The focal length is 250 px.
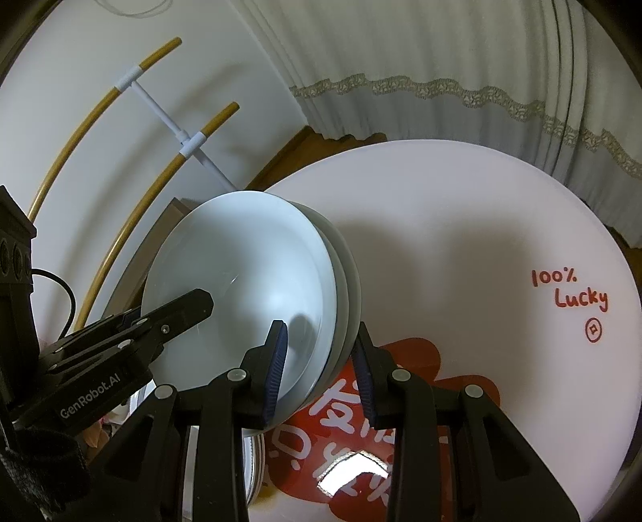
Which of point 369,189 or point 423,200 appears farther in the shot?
point 369,189

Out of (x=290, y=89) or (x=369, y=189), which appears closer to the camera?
(x=369, y=189)

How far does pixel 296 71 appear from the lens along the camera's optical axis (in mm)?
1047

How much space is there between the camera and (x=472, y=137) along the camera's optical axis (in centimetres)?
81.4

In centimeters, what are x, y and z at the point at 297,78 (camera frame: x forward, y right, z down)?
(109.4, -9.4, -104.3)

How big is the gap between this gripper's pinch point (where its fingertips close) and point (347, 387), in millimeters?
75

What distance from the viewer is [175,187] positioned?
1.20 m

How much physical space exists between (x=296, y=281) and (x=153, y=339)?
8.3cm

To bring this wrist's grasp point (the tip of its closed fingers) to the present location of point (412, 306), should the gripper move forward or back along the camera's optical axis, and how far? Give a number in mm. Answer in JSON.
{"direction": "forward", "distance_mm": 51}

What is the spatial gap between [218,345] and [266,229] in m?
0.08

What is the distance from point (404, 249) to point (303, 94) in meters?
1.38

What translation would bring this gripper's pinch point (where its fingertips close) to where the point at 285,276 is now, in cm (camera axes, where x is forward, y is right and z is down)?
(0.5, -1.7, -3.0)

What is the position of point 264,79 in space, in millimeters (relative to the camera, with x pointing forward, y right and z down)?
(1234, -324, -1187)

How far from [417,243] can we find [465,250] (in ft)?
0.14

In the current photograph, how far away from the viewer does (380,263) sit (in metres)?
0.21

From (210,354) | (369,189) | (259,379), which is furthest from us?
(369,189)

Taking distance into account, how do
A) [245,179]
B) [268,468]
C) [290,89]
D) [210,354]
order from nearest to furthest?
[210,354], [268,468], [290,89], [245,179]

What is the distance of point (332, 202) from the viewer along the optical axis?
0.862 feet

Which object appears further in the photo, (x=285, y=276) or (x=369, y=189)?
(x=369, y=189)

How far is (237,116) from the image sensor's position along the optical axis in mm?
1273

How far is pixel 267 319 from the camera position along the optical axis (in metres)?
0.14

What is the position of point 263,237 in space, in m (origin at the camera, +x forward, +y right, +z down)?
(0.129, -0.027, -0.015)

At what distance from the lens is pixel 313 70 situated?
40.43 inches

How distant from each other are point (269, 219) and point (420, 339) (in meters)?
0.14

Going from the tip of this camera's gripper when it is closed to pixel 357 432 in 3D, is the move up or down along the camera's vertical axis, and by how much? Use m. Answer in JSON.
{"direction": "down", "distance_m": 0.088}

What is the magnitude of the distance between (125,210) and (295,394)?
141.0 centimetres

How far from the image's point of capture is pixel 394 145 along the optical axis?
26.1 centimetres
